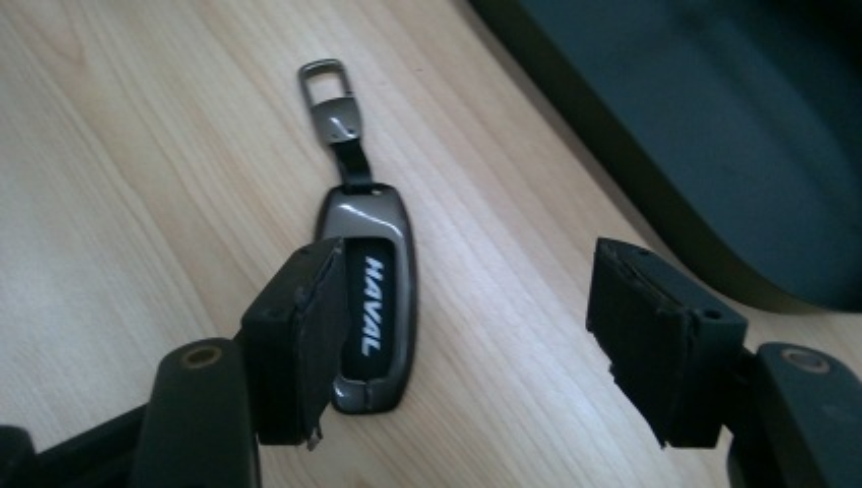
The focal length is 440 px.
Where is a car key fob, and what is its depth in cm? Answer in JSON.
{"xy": [362, 212], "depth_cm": 17.3}
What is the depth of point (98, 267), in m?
0.176
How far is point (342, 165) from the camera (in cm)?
18.5
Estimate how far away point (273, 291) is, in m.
0.076
